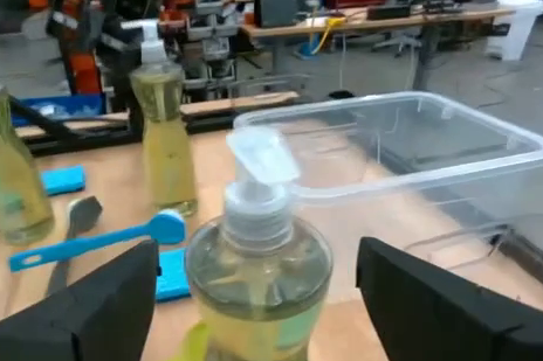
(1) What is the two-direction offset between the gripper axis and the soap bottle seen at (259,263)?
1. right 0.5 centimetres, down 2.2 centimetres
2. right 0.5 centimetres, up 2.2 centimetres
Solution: 1
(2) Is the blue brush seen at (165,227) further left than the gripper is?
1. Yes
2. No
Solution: 1
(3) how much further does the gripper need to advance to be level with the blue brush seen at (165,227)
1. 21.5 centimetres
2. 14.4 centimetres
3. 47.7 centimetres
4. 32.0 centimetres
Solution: 4
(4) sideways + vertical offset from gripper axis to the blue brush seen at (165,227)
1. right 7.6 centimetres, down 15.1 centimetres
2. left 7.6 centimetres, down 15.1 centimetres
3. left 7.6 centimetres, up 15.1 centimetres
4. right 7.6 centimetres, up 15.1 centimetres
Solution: 2
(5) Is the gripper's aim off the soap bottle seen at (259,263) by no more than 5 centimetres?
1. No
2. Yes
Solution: 2
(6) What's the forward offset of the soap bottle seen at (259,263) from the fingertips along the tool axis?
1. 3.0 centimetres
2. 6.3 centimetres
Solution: 1
